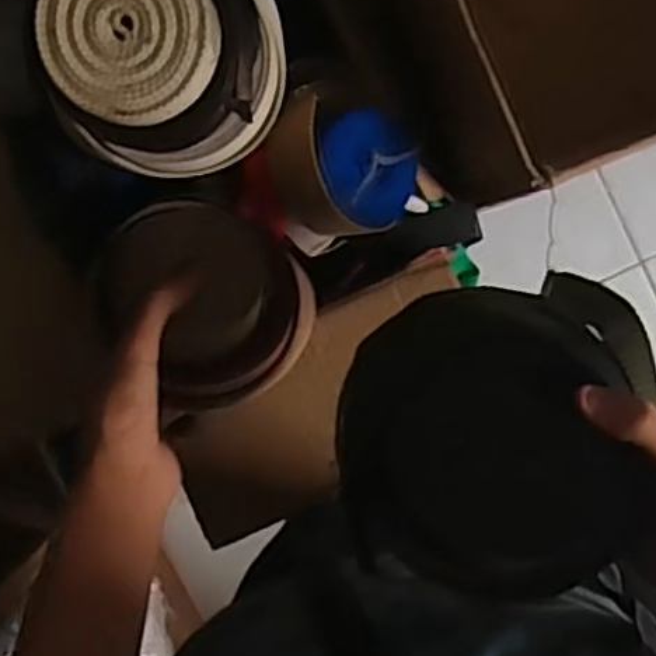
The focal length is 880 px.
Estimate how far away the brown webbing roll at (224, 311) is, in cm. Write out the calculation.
Opposite edges: (98, 305), (316, 305)
Physical span ≈ 13.1 cm
Span in the image = 316 - 98 = 218 px
Depth = focal length * physical span / span in the image = 880 * 13.1 / 218 = 52.9 cm
